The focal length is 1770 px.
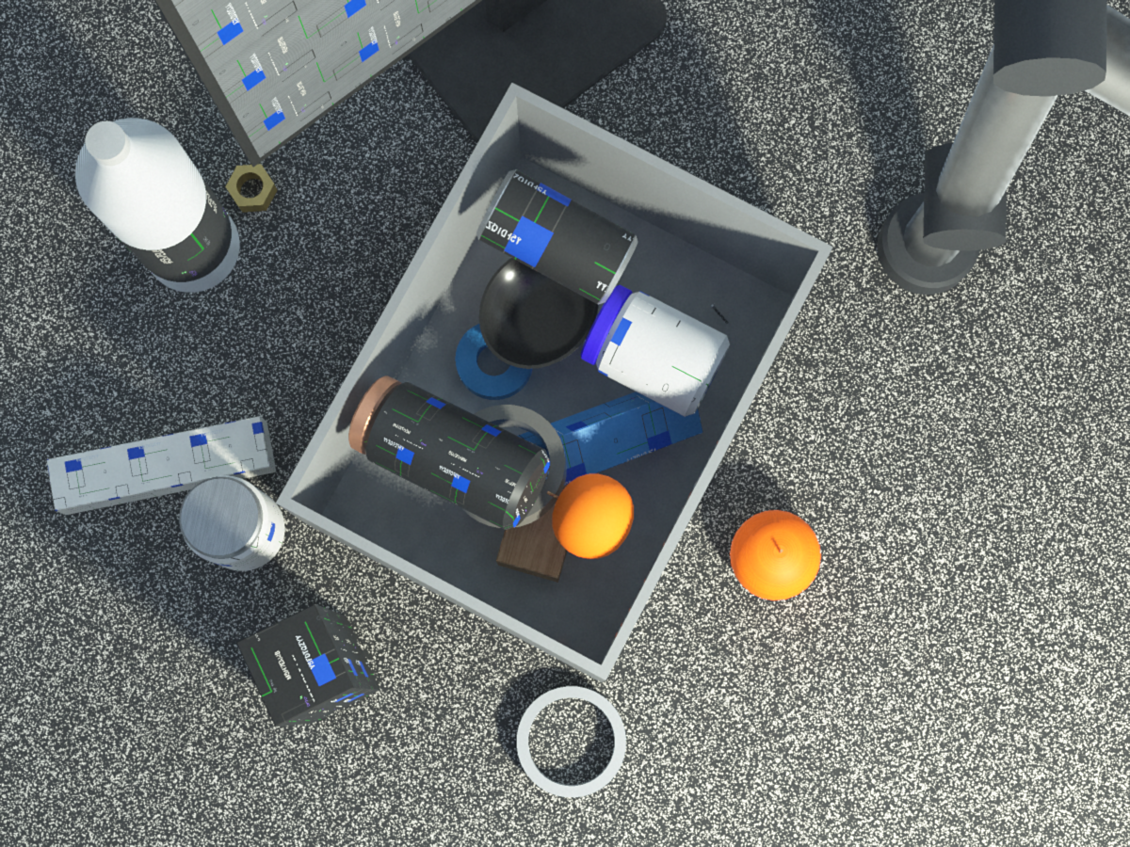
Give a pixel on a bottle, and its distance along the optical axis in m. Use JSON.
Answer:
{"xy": [156, 203], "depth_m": 1.389}

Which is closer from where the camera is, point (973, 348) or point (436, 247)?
point (436, 247)

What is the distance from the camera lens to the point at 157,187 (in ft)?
4.531

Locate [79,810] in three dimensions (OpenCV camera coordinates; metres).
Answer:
(-0.425, 0.340, 1.555)

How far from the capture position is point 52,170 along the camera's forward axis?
5.398 feet

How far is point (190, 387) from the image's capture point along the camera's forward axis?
161.4 cm

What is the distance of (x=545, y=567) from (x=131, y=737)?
15.66 inches

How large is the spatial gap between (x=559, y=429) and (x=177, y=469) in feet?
1.119

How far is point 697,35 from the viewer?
65.56 inches

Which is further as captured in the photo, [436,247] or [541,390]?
[541,390]

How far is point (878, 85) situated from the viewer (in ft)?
5.439

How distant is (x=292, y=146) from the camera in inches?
64.91

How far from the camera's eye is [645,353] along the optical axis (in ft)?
4.843

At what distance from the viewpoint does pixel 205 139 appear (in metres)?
1.650

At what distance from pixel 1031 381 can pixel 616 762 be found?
1.675ft

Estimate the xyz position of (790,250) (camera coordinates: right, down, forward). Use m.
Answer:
(0.190, -0.146, 1.497)

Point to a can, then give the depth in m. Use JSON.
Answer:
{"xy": [556, 236], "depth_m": 1.450}

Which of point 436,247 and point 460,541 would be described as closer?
point 436,247

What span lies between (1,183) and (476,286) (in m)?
0.452
